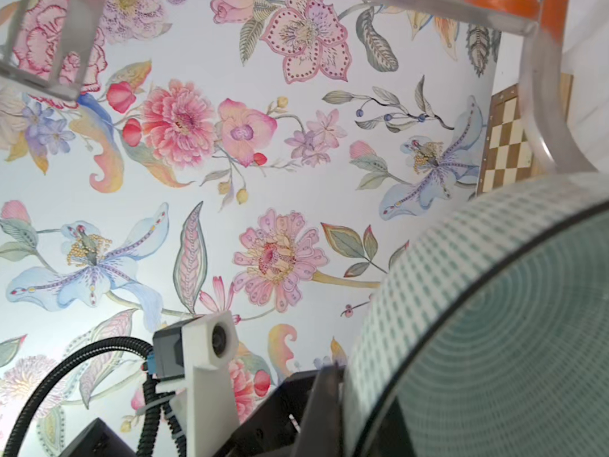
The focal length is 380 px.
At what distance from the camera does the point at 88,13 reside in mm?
144

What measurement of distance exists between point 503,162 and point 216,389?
13.90 inches

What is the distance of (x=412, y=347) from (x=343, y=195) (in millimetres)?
570

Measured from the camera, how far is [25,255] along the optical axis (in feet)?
2.16

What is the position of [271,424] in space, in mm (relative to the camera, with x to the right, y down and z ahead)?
(-20, 121, 282)

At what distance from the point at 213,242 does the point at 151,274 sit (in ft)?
0.35

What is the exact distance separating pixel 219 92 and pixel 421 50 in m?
0.34

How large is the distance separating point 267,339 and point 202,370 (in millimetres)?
403

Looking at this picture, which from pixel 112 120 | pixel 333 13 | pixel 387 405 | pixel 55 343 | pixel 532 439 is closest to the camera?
pixel 387 405

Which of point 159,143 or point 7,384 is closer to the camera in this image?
point 159,143

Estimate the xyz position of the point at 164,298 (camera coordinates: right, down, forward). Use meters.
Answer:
(-0.217, 0.098, 0.657)

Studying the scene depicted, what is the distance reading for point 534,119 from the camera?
13.6 centimetres

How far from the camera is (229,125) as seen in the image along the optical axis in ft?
2.04

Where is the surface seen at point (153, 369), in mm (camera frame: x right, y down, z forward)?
(-96, 82, 275)

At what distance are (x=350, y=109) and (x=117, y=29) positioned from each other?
389mm

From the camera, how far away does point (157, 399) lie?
276mm

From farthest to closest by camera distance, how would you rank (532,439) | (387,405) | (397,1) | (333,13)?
(333,13), (397,1), (532,439), (387,405)

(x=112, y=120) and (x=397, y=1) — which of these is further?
(x=112, y=120)

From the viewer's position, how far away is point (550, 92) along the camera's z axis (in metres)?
0.13

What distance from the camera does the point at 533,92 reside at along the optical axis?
13.5cm

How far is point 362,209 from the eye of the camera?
0.63 metres

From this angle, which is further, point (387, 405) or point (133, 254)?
point (133, 254)

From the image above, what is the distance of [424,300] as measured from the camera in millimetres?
67
